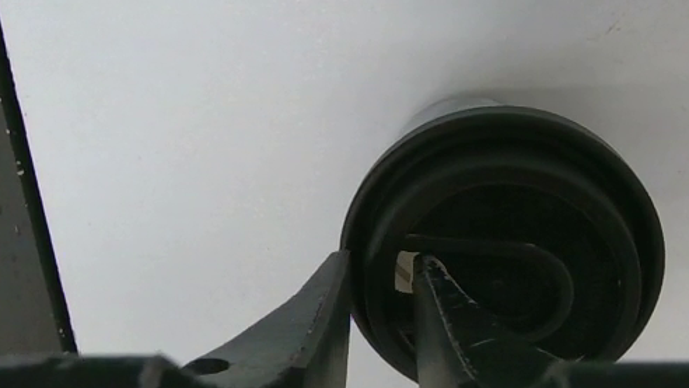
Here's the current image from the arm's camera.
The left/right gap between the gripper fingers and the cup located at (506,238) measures 32mm to the right.
